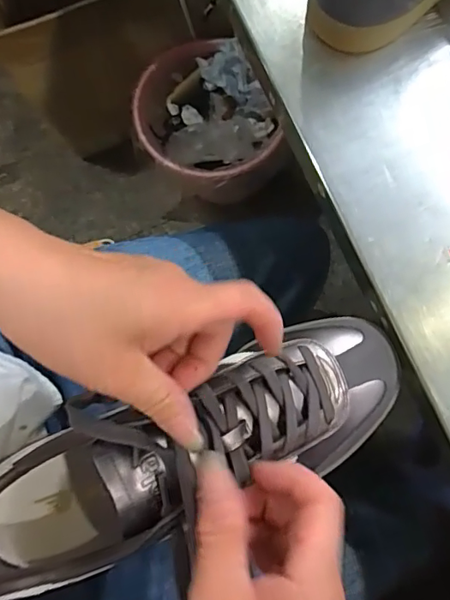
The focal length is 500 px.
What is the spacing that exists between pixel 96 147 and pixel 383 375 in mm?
950

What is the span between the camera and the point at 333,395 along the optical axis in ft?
1.061

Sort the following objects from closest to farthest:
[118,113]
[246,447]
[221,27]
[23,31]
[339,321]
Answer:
[246,447] < [339,321] < [23,31] < [221,27] < [118,113]

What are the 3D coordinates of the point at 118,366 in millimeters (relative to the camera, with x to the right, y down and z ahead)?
(-45, 27, 240)

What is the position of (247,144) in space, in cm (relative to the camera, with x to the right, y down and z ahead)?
(4.2, -27.7, 84.7)

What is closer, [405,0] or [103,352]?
[103,352]

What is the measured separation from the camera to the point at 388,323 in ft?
1.129

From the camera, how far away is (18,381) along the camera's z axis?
0.356m

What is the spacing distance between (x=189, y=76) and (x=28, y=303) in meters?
0.778

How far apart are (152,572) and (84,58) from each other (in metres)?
0.724

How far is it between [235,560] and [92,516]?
14.6 centimetres

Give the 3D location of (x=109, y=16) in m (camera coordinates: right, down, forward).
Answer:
(-0.176, -0.441, 0.746)

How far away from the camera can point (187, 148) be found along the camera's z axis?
34.10 inches

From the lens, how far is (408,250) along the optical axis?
337mm

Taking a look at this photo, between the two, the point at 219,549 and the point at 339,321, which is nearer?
the point at 219,549

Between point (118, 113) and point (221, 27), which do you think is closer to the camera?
point (221, 27)

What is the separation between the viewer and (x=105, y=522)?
0.348 metres

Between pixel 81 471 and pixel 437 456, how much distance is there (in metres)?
0.681

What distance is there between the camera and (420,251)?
33.6 cm

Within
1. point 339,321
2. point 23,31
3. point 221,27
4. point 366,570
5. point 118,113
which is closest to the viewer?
point 339,321

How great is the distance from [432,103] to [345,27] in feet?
0.315

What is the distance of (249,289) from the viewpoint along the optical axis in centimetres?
25.5

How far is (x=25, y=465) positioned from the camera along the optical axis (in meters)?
0.306
